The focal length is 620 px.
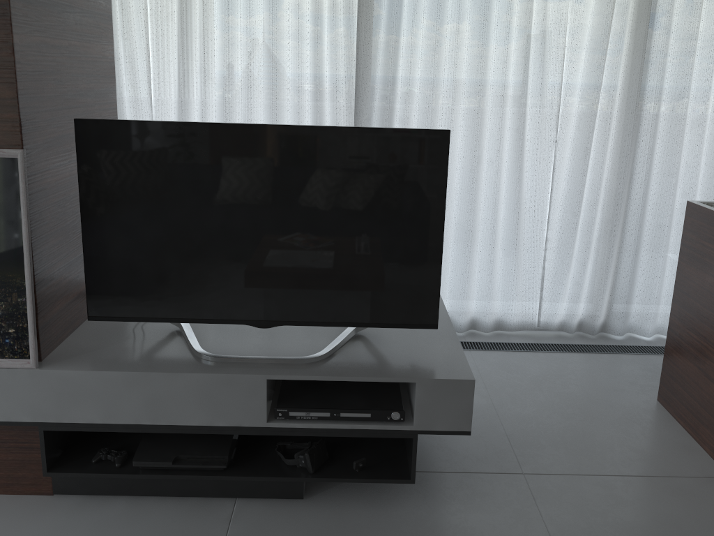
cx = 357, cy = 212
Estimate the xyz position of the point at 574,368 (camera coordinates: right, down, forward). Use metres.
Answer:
(1.13, 0.81, 3.21)

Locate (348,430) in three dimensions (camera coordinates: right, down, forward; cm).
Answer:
(-3, 72, 204)

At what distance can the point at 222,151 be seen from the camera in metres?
2.03

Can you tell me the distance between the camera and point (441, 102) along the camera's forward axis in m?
3.34

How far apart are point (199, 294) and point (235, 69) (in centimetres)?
157

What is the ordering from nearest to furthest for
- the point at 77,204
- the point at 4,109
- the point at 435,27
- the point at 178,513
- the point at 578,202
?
the point at 4,109 < the point at 178,513 < the point at 77,204 < the point at 435,27 < the point at 578,202

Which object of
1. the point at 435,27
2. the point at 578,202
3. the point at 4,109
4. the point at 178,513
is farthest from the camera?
the point at 578,202

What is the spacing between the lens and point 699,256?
102 inches

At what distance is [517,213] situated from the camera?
341 centimetres

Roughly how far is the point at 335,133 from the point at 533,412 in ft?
5.34

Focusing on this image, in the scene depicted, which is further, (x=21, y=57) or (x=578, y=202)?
(x=578, y=202)

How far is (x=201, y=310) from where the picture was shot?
2154 mm

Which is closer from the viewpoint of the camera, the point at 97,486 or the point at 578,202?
the point at 97,486

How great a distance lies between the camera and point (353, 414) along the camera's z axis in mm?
2027

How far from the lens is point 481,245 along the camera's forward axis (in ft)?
11.6

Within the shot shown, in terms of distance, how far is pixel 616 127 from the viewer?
340 cm

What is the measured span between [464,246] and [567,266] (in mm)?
602

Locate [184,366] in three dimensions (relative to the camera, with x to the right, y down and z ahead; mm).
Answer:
(-569, 504, 2030)

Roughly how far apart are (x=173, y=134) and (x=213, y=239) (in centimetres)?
38

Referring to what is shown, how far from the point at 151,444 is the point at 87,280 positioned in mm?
607

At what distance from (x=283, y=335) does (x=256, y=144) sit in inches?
28.8

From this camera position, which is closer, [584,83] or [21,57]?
[21,57]

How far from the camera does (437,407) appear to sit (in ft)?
6.63
